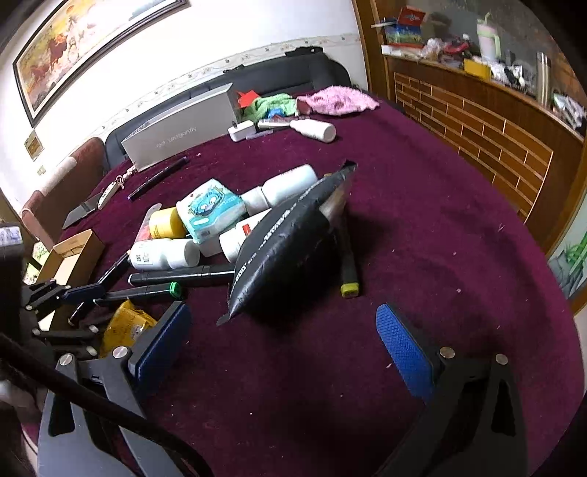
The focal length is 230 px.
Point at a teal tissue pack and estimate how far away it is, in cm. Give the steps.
Location: (211, 213)
Edges: (185, 227), (234, 193)
Span in pixels = sqrt((234 - 185)^2 + (227 - 193)^2) = 60 px
Real span: about 5.7 cm
Depth = focal length * real span / span in pixels = 230 * 5.7 / 60 = 21.9 cm
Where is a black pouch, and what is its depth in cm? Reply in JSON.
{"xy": [286, 242], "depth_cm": 13.3}
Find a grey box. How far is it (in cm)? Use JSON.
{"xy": [180, 132], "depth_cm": 42.4}
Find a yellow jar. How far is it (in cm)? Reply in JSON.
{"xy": [165, 222], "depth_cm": 22.7}
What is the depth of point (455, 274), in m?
0.141
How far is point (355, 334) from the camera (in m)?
0.138
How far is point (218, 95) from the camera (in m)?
0.382
